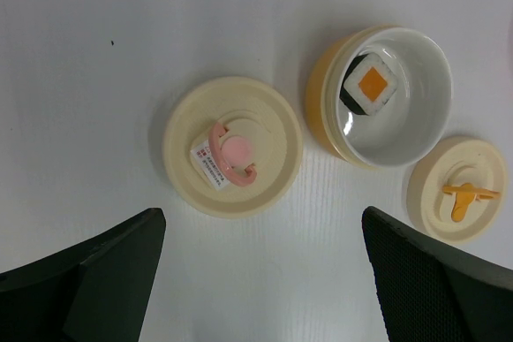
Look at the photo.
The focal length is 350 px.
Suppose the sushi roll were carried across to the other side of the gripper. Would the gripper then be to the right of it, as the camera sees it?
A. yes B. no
A
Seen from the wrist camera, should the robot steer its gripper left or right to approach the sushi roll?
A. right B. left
A
